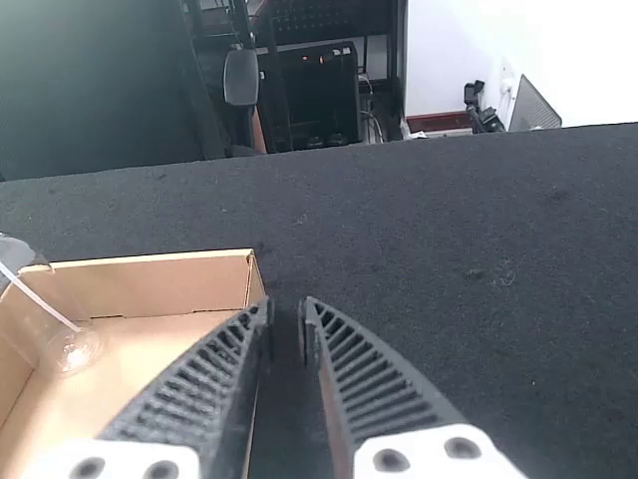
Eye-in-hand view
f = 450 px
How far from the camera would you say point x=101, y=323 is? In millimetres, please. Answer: ~295 millimetres
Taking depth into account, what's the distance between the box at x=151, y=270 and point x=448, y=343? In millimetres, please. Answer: ~175 millimetres
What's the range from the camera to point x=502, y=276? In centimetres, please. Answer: ~29 centimetres
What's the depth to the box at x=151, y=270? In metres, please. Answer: ~0.26 metres
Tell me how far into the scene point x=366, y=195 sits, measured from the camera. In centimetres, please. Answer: ~36 centimetres
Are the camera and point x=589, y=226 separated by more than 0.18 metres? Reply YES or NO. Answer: YES
